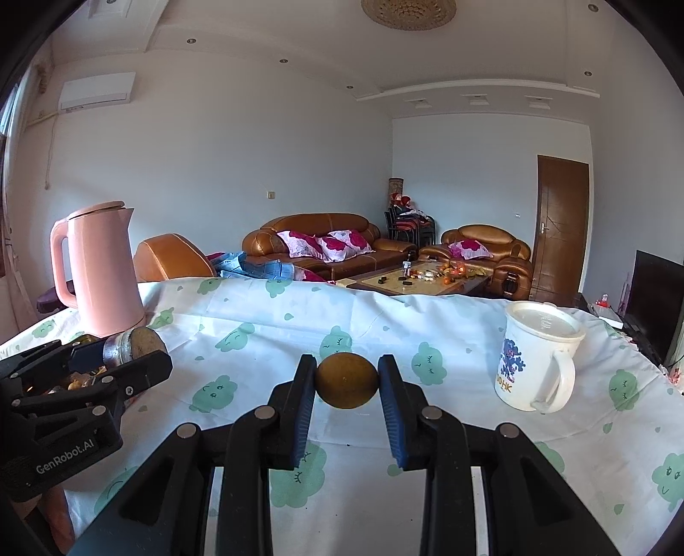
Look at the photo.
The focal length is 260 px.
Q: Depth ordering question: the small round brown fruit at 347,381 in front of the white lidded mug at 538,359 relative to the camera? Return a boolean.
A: True
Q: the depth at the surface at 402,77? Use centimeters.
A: Approximately 261.3 cm
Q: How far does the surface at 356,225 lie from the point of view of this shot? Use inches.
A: Approximately 138.5 in
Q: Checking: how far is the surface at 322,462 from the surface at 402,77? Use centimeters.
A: Approximately 402.1 cm
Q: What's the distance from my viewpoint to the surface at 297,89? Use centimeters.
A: Approximately 258.6 cm
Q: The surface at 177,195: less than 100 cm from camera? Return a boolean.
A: False
